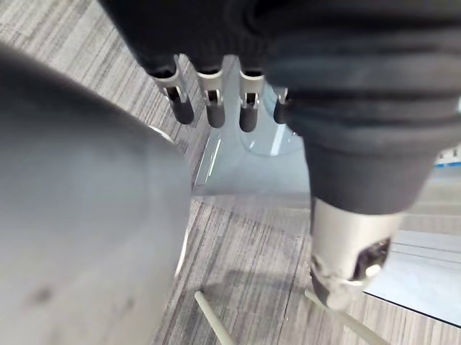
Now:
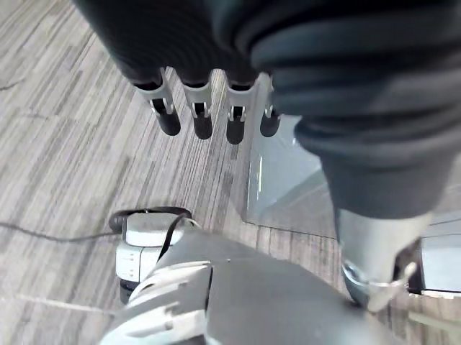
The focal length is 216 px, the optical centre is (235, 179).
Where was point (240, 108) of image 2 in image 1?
moved
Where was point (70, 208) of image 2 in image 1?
out of view
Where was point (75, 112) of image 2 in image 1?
[3, 13]
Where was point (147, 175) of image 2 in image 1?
hidden
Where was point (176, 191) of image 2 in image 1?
hidden
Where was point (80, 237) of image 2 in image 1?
out of view
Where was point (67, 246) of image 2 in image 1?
out of view
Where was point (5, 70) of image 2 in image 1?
out of view
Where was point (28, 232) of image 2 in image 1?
out of view
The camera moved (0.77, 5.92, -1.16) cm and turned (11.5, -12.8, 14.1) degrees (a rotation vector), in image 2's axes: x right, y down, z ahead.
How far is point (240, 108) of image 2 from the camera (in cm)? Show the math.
In image 1: it moved, so can't triangulate
Depth by eye: about 17.7 cm
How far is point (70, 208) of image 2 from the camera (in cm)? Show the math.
In image 1: out of view, so can't triangulate
Depth by eye: about 56.8 cm
